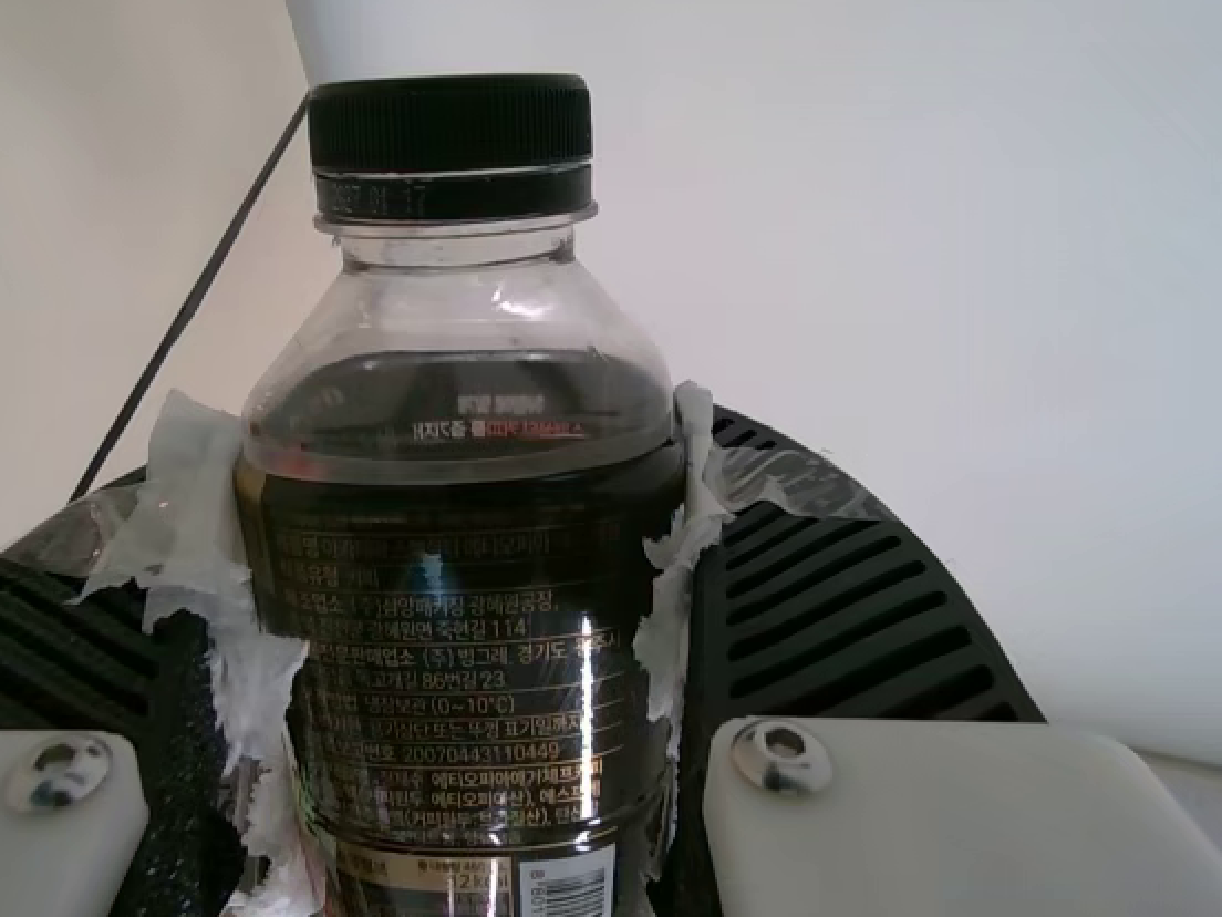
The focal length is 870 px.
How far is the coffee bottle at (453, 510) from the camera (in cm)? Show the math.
True size ≈ 5.0 cm
Opposite edges: (240, 510), (671, 510)
Size in pixels = 671 - 240 = 431 px
Distance from the camera = focal length * true size / size in pixels = 870 * 5.0 / 431 = 10.1 cm
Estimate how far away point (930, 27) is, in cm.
41.3
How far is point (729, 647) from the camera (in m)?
0.084
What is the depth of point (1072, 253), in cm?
50.4
